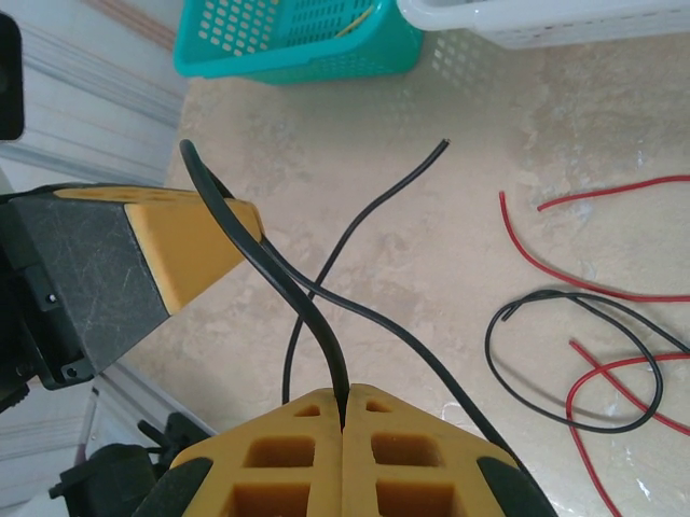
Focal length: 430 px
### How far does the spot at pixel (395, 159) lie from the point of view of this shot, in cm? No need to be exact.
38 cm

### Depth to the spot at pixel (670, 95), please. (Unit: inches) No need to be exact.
10 in

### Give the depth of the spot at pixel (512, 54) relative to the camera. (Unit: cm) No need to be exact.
33 cm

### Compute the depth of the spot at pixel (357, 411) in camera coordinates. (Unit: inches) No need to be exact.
3 in

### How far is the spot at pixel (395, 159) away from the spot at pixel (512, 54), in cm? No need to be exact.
12 cm

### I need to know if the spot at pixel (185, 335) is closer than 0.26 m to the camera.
no

